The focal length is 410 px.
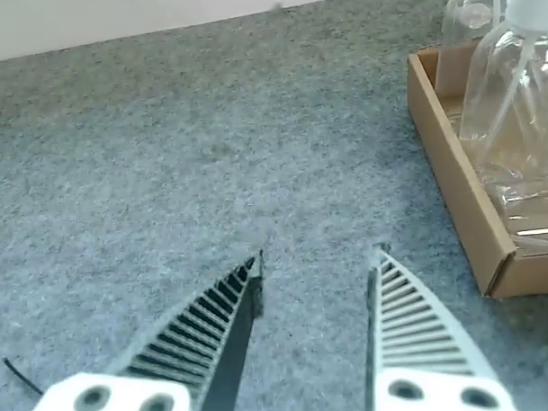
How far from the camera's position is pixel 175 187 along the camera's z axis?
285mm

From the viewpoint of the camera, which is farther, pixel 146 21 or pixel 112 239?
pixel 146 21

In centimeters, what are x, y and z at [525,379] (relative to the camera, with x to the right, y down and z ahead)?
(10.6, 7.4, 17.2)

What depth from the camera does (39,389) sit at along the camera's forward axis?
21.1 centimetres

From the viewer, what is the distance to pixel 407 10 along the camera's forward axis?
14.52 inches

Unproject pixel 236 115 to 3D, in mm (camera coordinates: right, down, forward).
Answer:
(-30, -71, 322)

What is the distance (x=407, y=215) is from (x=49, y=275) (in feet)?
0.731

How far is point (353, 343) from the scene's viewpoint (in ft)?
0.640

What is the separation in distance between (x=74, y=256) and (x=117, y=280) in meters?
0.041

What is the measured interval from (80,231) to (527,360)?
26.6 centimetres

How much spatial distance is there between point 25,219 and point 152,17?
252 millimetres

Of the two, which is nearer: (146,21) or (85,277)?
(85,277)

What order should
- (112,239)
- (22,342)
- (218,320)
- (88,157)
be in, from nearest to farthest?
(218,320), (22,342), (112,239), (88,157)

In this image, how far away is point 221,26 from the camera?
1.368ft

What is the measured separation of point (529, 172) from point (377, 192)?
8.6 cm

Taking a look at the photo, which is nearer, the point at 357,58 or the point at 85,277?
the point at 85,277

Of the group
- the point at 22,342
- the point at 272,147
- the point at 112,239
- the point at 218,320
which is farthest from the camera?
the point at 272,147

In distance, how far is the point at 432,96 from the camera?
23.1 cm

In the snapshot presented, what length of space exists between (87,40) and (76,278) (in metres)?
0.310

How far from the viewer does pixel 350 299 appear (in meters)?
0.209

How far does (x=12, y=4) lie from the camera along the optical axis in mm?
418

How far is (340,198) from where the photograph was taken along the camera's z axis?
0.250 meters

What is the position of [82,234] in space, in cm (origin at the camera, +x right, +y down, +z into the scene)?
(-12.9, 1.9, 27.4)
